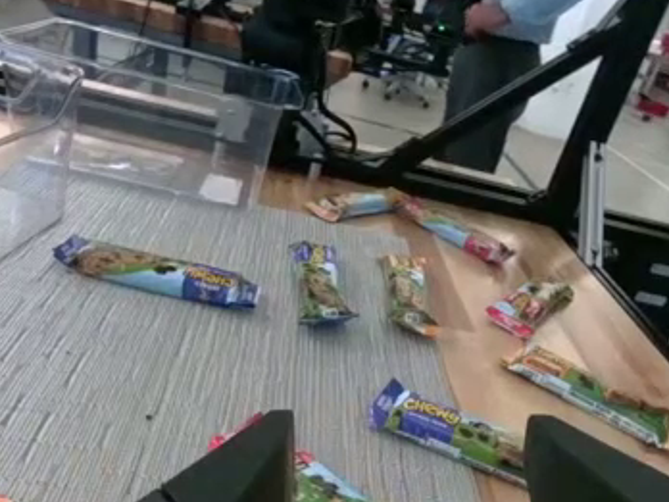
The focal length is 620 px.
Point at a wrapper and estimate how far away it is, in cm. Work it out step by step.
Location: (189, 281)
Opposite edges: (54, 250), (258, 297)
Apparent span = sqrt((258 - 54)**2 + (297 - 250)**2) = 209 px
Actual span ~ 14.3 cm
Depth = focal length * actual span / apparent span = 620 * 14.3 / 209 = 42.4 cm
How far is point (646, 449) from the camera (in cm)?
41.3
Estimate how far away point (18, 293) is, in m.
0.382
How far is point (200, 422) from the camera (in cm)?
32.4
